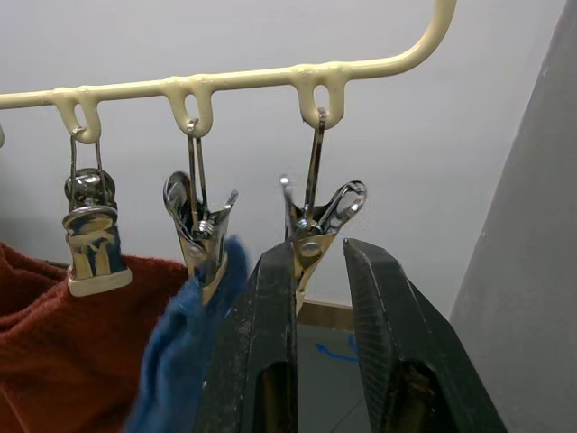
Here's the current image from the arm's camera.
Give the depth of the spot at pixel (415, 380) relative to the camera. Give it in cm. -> approximately 6.1 cm
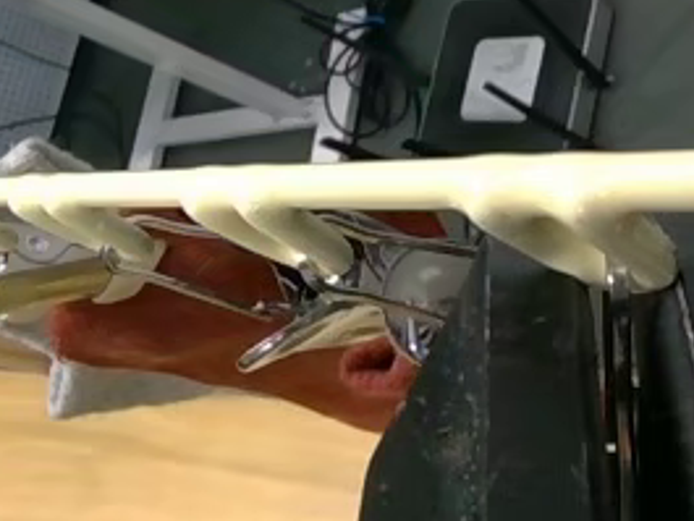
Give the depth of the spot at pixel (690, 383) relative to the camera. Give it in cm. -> approximately 6.8 cm
